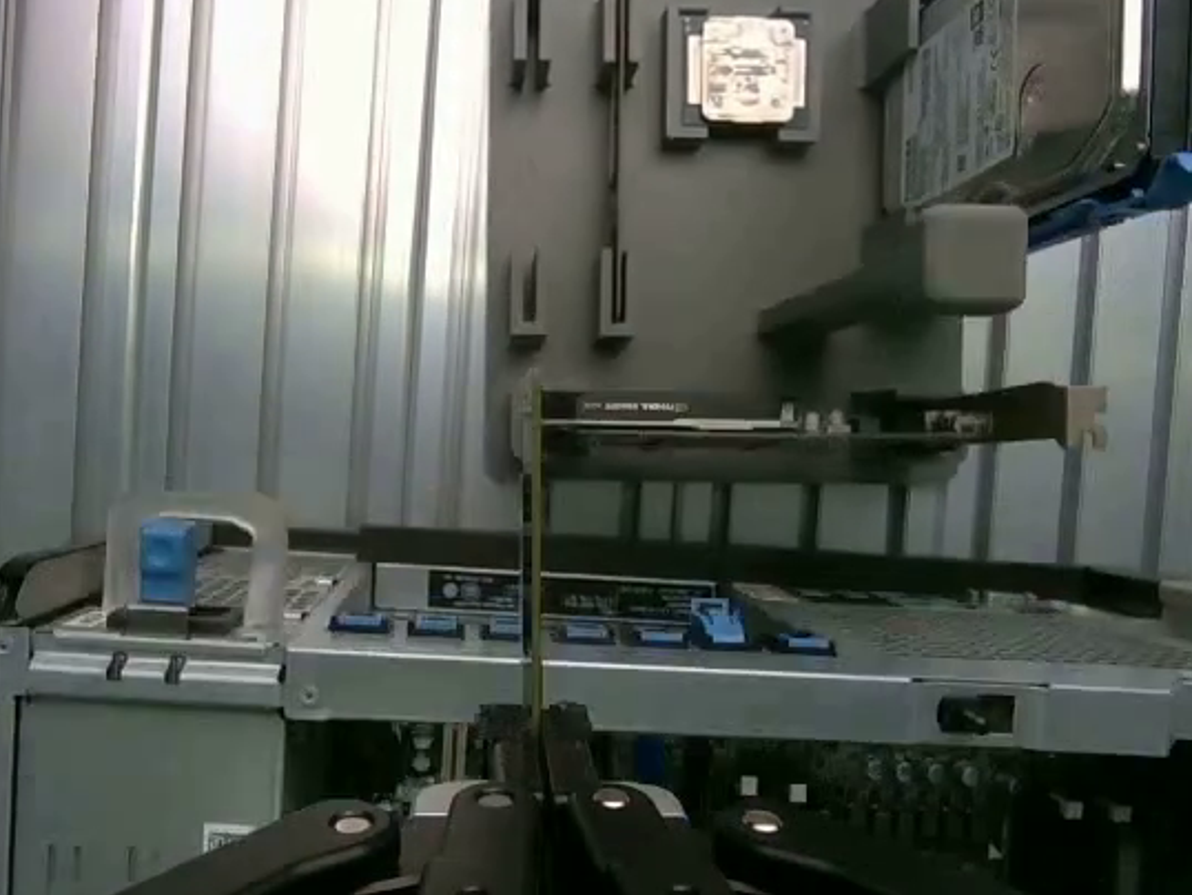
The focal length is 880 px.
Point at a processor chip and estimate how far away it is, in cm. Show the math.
Pixel: (754, 56)
Opposite edges: (753, 18), (753, 122)
Apparent size = 122 − 18 = 104 px
Physical size ≈ 4.3 cm
Depth = focal length × physical size ÷ apparent size = 880 × 4.3 ÷ 104 = 36.4 cm
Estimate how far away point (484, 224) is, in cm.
37.3
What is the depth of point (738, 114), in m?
0.357
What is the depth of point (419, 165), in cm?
37.2
